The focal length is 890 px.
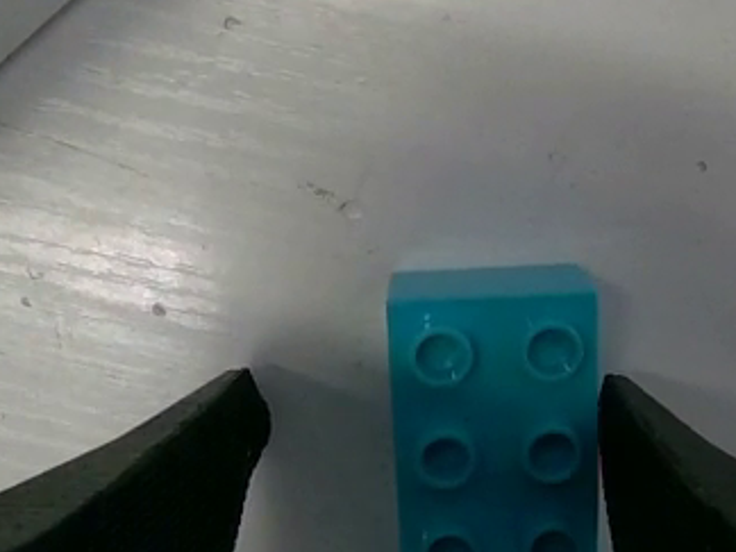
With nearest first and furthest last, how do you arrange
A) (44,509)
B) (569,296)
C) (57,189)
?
1. (44,509)
2. (569,296)
3. (57,189)

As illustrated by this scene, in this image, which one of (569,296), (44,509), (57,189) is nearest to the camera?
(44,509)

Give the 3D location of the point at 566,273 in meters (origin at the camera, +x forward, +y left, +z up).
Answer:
(0.139, -0.032, 0.000)

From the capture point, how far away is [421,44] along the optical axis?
0.457 ft

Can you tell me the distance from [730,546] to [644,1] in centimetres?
8.9

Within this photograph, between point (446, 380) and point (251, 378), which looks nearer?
point (446, 380)

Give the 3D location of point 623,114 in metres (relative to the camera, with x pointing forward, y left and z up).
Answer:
(0.139, -0.041, 0.026)

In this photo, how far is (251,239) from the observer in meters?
0.148

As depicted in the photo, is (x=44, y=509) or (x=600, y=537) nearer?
(x=44, y=509)

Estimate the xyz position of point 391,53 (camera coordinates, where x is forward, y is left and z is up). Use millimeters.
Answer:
(140, -4, 35)

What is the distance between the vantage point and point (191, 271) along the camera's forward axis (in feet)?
0.490

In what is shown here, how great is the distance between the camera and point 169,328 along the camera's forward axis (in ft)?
0.498

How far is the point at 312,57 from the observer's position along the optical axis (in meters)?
0.141

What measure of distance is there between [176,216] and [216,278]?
1.2cm

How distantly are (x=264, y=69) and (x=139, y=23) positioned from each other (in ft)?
0.066

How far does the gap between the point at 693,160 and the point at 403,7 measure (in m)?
0.052

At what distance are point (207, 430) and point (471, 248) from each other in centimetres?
5.0

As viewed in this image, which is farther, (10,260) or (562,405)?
(10,260)

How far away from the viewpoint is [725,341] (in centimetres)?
14.6

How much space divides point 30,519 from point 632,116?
0.337ft

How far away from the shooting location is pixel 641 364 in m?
0.148

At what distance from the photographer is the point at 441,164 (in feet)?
0.469

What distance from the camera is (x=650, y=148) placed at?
5.52 inches
